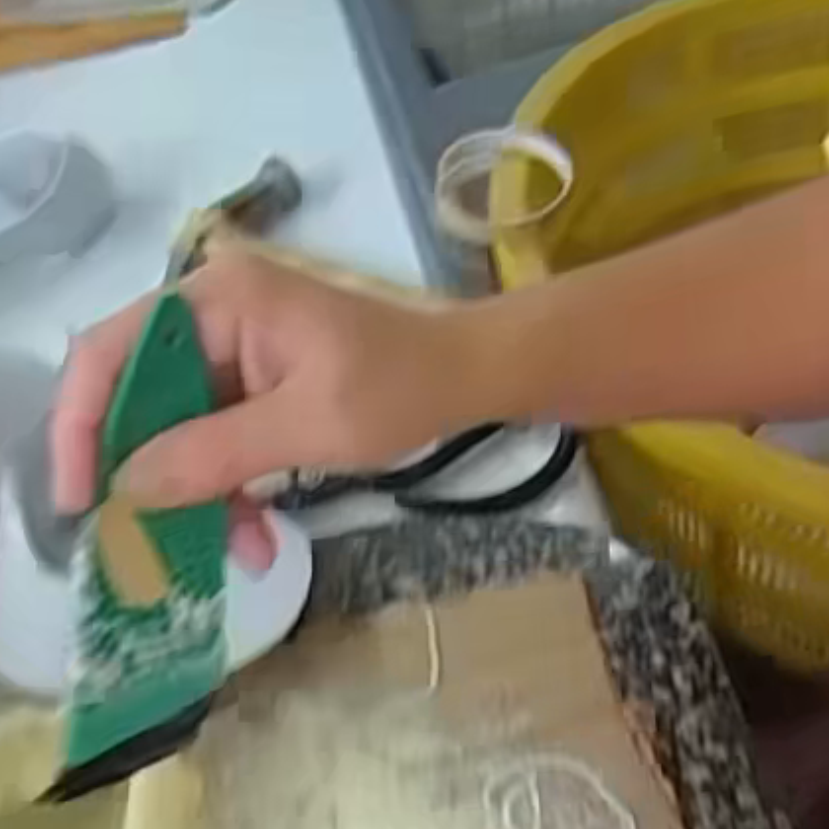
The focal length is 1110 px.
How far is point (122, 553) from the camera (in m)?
0.28
